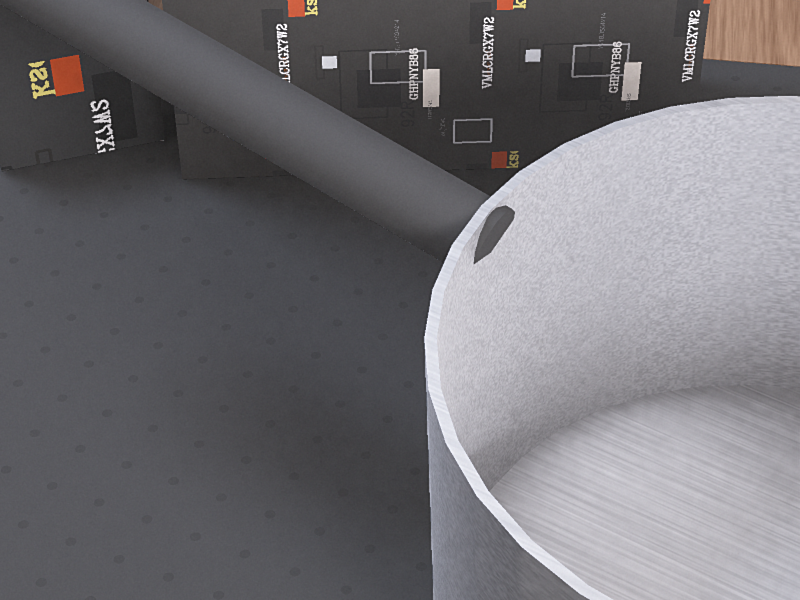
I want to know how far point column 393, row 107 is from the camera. 26.2 in.
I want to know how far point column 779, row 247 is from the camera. 22.2 in.
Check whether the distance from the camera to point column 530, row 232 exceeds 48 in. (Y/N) N.
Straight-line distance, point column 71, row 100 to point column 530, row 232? 8.8 in.
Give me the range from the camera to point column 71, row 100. 26.6 in.
